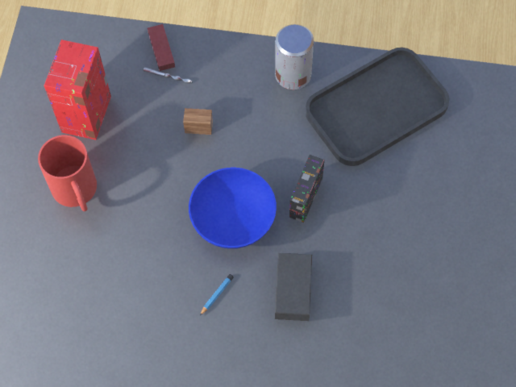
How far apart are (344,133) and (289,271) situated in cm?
29.2

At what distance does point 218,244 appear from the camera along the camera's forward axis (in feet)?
5.821

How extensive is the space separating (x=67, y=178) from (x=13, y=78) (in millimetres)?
311

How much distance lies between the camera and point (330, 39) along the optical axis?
2.957 m

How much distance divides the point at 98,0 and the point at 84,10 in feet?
0.165

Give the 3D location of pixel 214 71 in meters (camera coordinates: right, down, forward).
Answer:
(-0.079, -0.224, 1.968)

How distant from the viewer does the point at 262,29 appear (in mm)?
2973

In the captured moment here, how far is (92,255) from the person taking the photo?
182.0 centimetres

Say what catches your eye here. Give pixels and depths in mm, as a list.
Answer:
- tray (376,106): 1931 mm
- can (293,56): 1842 mm

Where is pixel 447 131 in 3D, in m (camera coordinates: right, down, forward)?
(0.336, -0.111, 1.912)

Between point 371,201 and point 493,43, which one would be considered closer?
point 371,201

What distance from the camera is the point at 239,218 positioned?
6.039 ft

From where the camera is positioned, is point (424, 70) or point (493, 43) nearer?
point (424, 70)

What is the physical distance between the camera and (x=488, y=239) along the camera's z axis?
1.826 metres

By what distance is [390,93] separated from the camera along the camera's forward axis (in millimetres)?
1942

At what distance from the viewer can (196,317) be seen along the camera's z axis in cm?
177.3

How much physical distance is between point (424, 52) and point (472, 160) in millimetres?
1102

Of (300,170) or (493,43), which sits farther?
(493,43)
